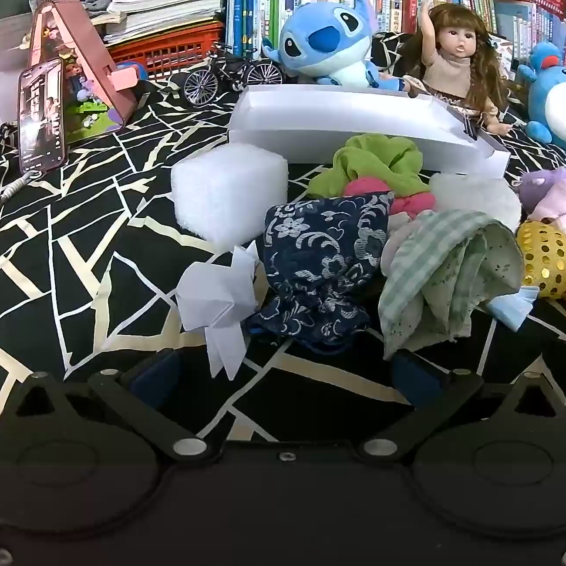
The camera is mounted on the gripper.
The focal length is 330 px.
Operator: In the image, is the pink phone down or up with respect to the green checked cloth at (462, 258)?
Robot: Up.
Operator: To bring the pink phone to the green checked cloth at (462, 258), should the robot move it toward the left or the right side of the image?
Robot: Right.
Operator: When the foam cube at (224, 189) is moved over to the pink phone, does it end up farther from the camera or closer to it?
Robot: Farther.
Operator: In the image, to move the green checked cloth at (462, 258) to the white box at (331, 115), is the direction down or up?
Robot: Up.
